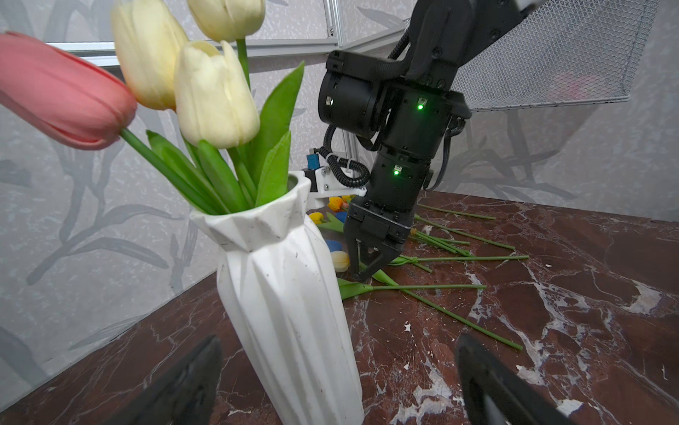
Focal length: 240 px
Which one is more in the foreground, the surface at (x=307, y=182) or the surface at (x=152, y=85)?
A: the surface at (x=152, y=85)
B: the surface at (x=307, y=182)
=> A: the surface at (x=152, y=85)
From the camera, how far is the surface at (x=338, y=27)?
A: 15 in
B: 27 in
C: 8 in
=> B: 27 in
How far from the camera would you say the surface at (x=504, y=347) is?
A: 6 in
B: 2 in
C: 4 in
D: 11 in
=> D: 11 in
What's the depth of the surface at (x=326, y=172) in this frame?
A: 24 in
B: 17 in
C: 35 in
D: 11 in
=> D: 11 in
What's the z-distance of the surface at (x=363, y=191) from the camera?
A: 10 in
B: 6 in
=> A: 10 in
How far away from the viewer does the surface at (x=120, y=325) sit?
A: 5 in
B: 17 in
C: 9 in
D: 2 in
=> B: 17 in
